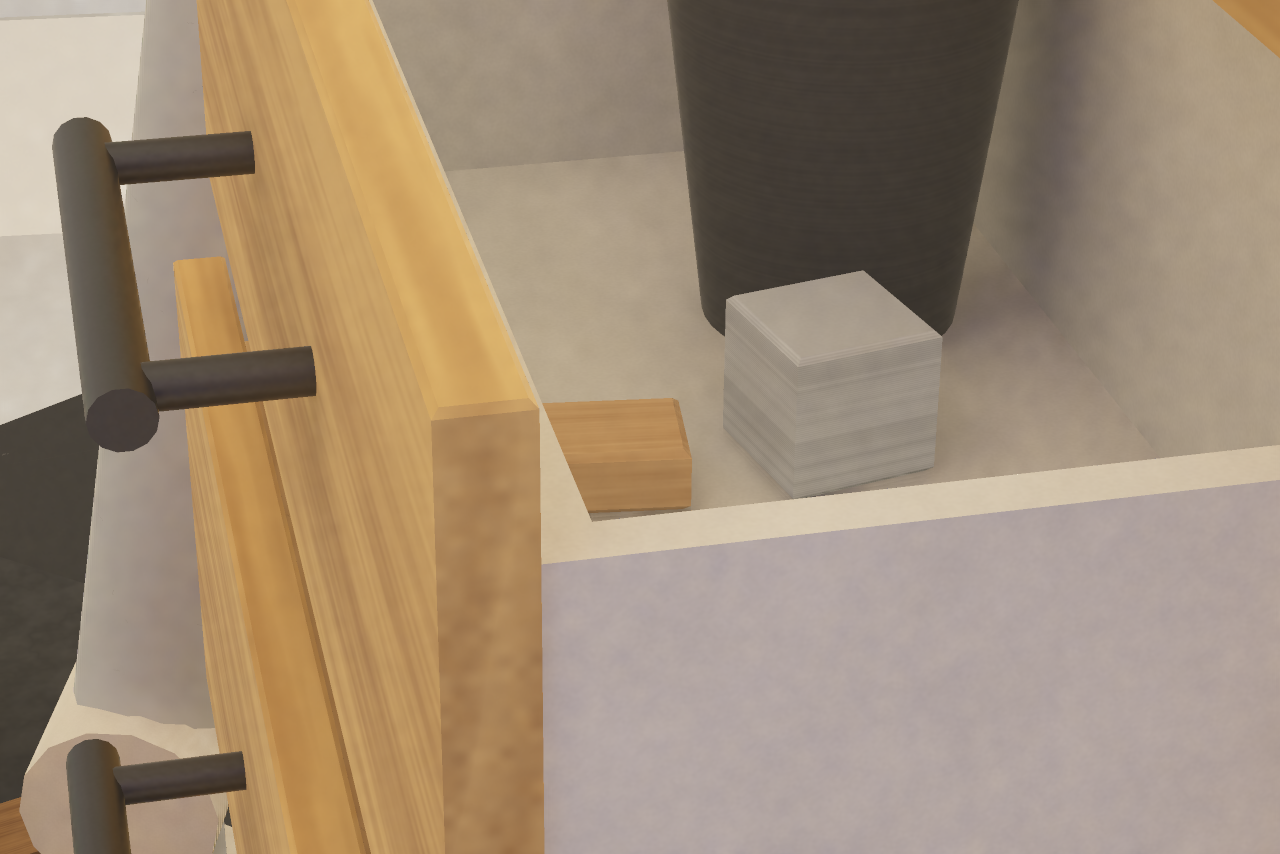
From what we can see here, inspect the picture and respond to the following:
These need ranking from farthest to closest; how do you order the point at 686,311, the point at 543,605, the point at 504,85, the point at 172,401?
1. the point at 504,85
2. the point at 686,311
3. the point at 172,401
4. the point at 543,605

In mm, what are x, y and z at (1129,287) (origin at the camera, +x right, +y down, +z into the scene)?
(94, -27, 539)

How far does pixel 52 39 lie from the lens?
447.5 centimetres

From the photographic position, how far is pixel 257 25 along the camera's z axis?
473 millimetres

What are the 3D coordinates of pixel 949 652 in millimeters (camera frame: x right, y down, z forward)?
(37, 27, 339)

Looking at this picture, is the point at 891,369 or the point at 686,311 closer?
the point at 891,369

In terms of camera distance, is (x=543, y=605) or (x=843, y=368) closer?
(x=543, y=605)

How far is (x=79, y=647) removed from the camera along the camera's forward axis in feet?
3.230

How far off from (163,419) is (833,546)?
0.612 m

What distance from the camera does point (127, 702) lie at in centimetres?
96.9

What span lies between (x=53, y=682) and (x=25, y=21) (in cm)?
349.2

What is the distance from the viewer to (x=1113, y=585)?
0.340 m

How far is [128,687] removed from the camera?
966mm

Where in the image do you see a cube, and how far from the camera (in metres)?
(831, 383), 0.507 metres

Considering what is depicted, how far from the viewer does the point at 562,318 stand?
582 millimetres

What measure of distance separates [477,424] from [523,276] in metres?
0.295

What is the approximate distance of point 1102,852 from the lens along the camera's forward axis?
360 millimetres

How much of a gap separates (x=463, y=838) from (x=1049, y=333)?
27.5 centimetres
